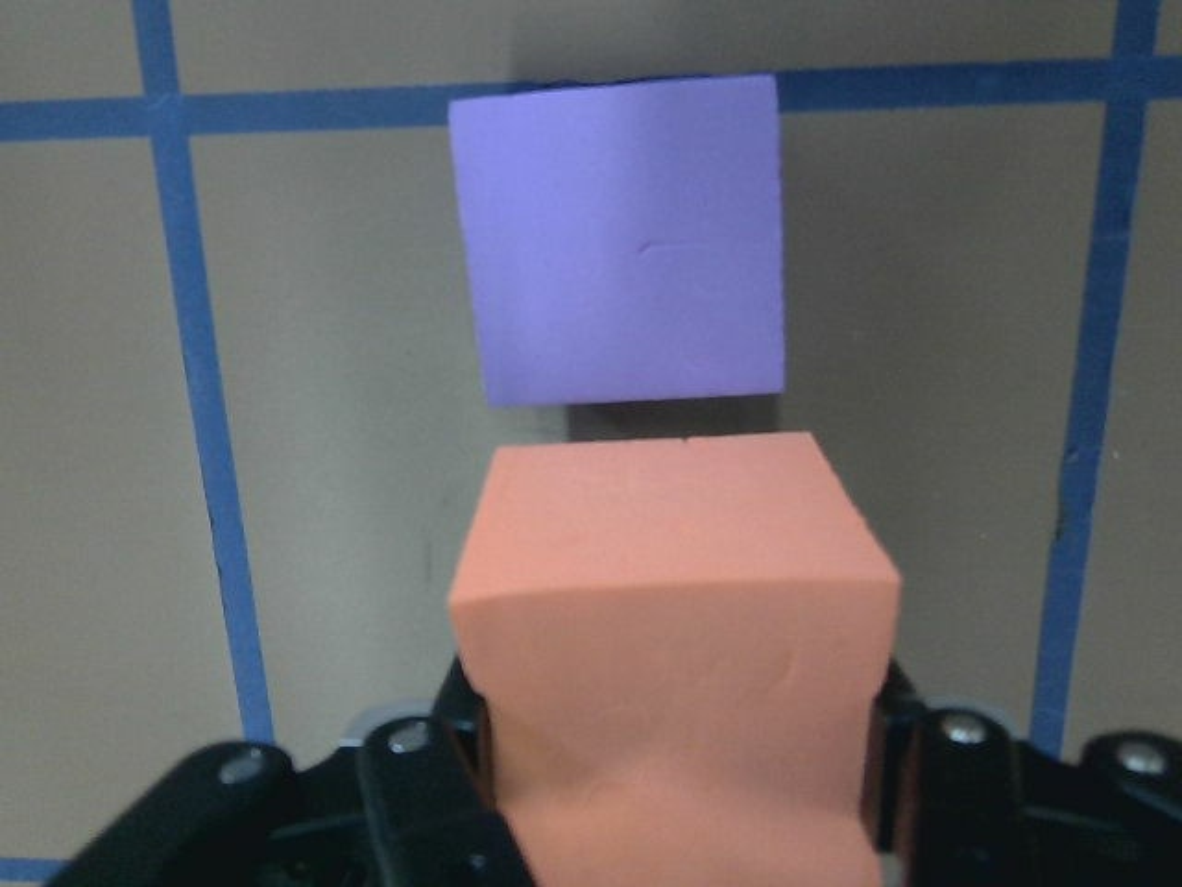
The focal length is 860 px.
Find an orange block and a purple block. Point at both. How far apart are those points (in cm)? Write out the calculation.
Orange block: pixel (675, 608), depth: about 12.0 cm
Purple block: pixel (628, 243), depth: about 16.2 cm
Difference across the image: about 6.1 cm
Depth difference = 16.2 - 12.0 = 4.2 cm
Distance = sqrt(difference across the image^2 + depth difference^2) = sqrt(6.1^2 + 4.2^2) = 7.4 cm
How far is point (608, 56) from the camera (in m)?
0.210
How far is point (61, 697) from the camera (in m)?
0.270
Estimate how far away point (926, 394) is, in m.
0.228
